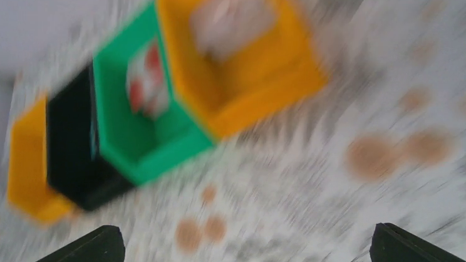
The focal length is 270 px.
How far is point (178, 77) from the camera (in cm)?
25.0
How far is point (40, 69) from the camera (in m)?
0.636
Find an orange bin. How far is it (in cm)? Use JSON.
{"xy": [31, 196], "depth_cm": 42.7}
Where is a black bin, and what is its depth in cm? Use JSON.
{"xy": [85, 178], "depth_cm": 38.1}
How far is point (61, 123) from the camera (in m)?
0.384
